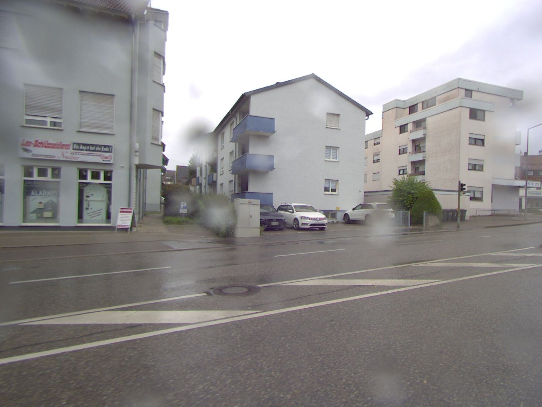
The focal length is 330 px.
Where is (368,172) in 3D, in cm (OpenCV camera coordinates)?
(1635, -496, 5571)

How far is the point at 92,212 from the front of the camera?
1530cm

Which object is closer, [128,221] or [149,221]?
[128,221]

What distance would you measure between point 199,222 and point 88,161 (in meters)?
7.75

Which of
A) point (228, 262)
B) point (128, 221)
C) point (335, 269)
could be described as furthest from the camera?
point (335, 269)

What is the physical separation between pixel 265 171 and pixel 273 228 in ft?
27.7

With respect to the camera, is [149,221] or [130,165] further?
[149,221]

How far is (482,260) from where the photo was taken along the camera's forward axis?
28.7 feet

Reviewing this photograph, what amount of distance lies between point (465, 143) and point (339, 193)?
64.4 feet

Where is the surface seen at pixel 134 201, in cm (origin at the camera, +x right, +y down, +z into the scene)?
(-747, -11, 1853)

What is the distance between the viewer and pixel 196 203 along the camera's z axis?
88.2 feet

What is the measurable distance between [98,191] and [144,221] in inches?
191

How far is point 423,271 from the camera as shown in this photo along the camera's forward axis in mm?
7235

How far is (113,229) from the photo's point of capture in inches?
581

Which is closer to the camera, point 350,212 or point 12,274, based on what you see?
point 12,274

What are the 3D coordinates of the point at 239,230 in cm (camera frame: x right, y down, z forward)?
(-132, 108, 1404)

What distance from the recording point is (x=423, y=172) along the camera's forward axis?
41.4 metres

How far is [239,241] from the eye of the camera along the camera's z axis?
14058mm

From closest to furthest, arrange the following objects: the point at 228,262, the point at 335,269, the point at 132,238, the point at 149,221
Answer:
1. the point at 132,238
2. the point at 228,262
3. the point at 149,221
4. the point at 335,269

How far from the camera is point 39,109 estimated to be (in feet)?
47.2

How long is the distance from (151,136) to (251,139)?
30.4 ft

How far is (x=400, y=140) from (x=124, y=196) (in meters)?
39.6

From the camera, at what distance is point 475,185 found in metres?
37.7
